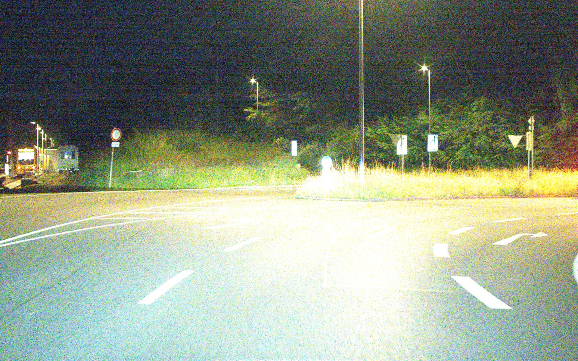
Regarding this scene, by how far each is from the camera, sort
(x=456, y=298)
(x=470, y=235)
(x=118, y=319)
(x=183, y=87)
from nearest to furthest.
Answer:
(x=118, y=319), (x=456, y=298), (x=470, y=235), (x=183, y=87)

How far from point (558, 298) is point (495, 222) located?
16.0 m

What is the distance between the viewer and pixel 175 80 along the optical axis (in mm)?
68106

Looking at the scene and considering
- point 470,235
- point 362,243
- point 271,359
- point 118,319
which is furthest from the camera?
point 470,235

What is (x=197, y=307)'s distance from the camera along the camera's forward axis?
10.4m

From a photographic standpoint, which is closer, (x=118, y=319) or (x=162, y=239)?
(x=118, y=319)

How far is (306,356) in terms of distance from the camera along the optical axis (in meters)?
8.01

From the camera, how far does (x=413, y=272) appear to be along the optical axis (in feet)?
47.0

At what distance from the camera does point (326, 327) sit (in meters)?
9.32

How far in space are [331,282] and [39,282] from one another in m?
3.54

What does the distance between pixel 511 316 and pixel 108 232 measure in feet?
34.6

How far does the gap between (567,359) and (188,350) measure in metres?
2.97

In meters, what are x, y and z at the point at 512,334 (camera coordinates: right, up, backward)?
(2.02, -1.40, -9.22)

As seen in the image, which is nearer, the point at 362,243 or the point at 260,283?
the point at 260,283

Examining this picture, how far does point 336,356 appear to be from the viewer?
8069 millimetres

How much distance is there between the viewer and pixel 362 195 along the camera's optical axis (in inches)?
1468

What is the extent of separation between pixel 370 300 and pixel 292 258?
4.37 metres

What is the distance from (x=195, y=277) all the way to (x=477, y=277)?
3946mm

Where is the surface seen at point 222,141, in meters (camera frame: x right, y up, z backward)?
(-3.54, 1.91, -56.06)

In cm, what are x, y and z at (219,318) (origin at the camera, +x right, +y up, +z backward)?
(-64, -133, -977)

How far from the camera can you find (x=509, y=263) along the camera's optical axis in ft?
53.6

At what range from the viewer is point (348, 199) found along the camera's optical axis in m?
37.2
